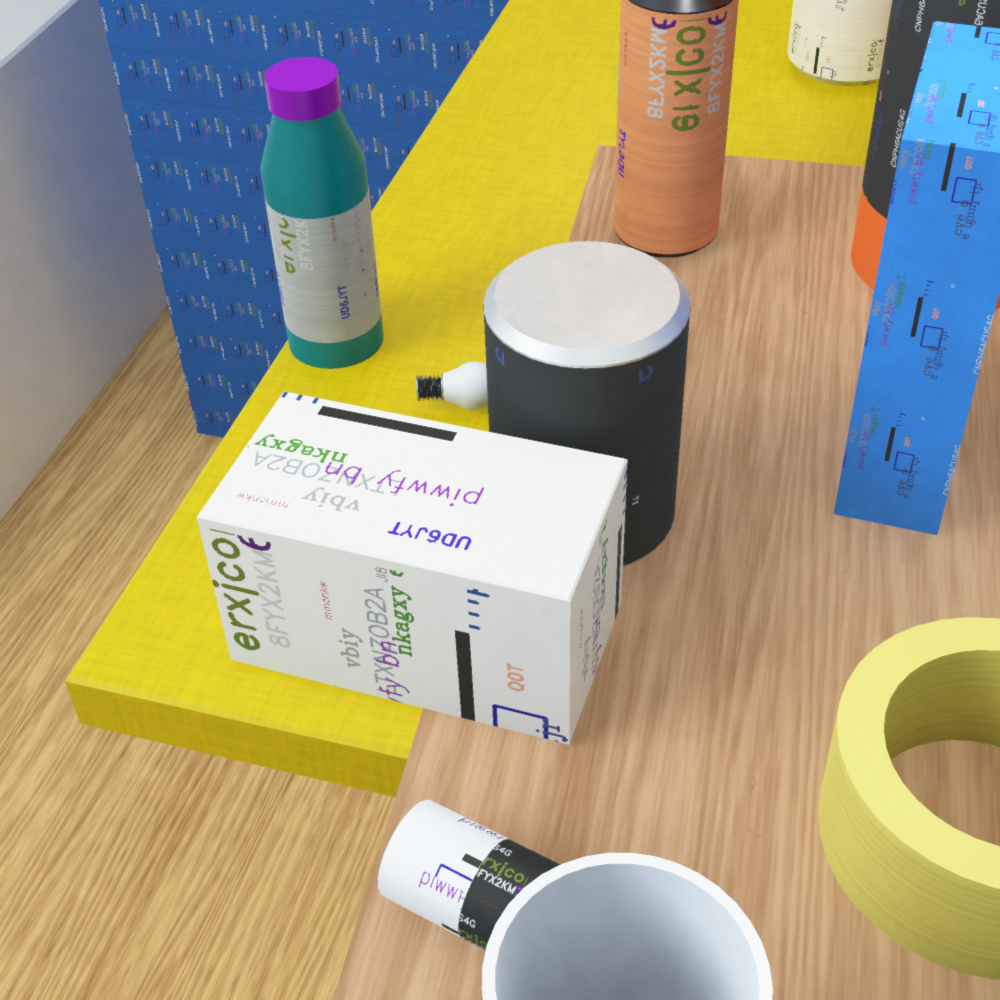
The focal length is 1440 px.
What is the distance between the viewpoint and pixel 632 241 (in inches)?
28.27

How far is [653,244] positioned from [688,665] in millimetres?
262

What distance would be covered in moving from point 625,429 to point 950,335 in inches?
4.72

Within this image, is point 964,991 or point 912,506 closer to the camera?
point 964,991

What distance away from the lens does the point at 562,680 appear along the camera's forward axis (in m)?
0.48

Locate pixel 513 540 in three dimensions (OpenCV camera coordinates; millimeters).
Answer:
(4, 13, 472)

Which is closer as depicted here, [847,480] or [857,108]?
[847,480]

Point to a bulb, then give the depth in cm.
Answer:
[457, 386], 62.6 cm

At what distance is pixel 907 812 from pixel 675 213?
14.19 inches

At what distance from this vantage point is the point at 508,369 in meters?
0.51

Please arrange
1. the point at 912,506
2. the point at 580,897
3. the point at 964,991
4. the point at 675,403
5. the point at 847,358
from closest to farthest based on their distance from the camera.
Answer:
the point at 580,897, the point at 964,991, the point at 675,403, the point at 912,506, the point at 847,358

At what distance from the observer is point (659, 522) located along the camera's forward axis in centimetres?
55.8

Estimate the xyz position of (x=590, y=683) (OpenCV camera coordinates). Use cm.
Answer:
(3.3, 6.6, 52.0)

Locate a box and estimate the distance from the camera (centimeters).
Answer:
(420,562), 46.6 centimeters

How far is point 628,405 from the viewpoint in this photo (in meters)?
0.50

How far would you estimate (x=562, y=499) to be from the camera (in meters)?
0.48

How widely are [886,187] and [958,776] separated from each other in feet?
0.96

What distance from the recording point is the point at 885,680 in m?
0.46

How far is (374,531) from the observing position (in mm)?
477
